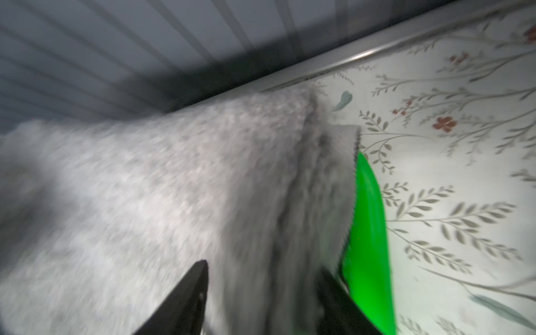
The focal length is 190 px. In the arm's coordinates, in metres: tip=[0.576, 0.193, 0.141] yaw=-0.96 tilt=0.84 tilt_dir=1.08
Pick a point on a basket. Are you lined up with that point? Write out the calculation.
Basket: at (368, 232)
Where the gripper would land, going straight down: (313, 244)
Error right in the picture ~ 0.051 m
Error up in the picture ~ 0.018 m
Picture right, in the arm's axes = (cos(yaw), sin(yaw)) = (cos(-0.96), sin(-0.96)) = (0.574, -0.819)
Picture up, in the arm's axes = (-sin(yaw), cos(yaw)) = (0.819, 0.574)
Move = error right * picture right + error up * picture up = 0.051 * (0.574, -0.819) + 0.018 * (0.819, 0.574) = (0.044, -0.031) m
Target = tip + move = (0.576, 0.193) + (0.044, -0.031) = (0.620, 0.162) m
Distance to move = sqrt(0.044**2 + (-0.031)**2) = 0.054 m
Lined up (within 0.02 m)? 0.054 >= 0.02, so no
